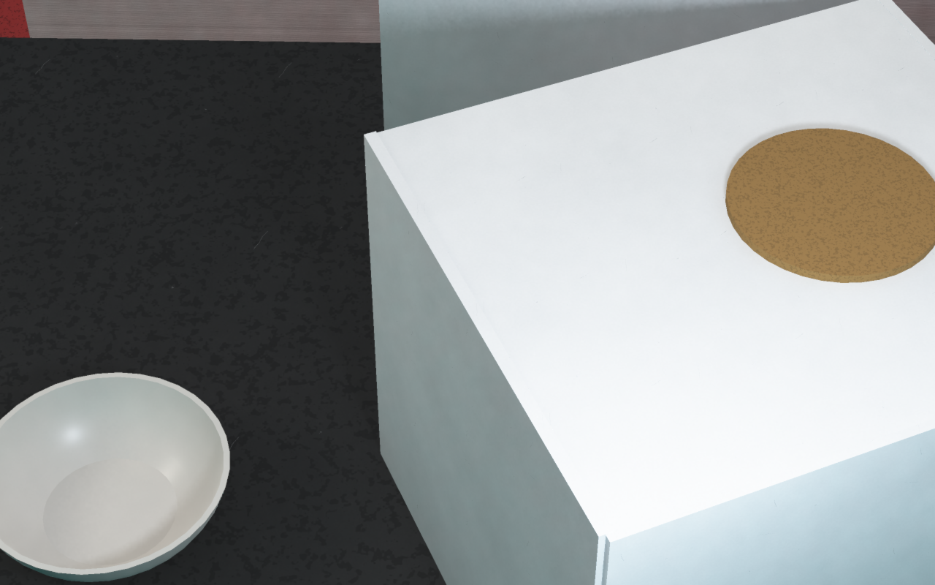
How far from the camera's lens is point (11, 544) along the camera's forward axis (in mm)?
890

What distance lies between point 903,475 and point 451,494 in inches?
8.63

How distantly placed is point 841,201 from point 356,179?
0.400 m

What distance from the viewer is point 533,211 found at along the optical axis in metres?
0.770

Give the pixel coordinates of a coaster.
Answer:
(833, 205)

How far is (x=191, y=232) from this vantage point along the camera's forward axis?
3.510ft

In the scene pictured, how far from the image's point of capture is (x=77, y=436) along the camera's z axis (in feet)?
3.108

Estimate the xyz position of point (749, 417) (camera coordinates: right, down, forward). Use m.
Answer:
(0.104, 0.046, 0.693)

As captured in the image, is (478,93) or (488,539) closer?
(488,539)

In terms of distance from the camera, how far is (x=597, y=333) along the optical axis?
0.722m

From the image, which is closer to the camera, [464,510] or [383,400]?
[464,510]

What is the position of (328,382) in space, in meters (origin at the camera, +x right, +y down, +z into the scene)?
(-0.074, 0.047, 0.991)

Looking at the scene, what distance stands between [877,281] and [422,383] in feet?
0.683

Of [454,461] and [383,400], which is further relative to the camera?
[383,400]

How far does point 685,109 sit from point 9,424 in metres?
0.370

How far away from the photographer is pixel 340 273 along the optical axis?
1.047m

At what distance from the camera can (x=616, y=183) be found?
30.77 inches

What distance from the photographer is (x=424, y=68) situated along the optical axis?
3.291ft
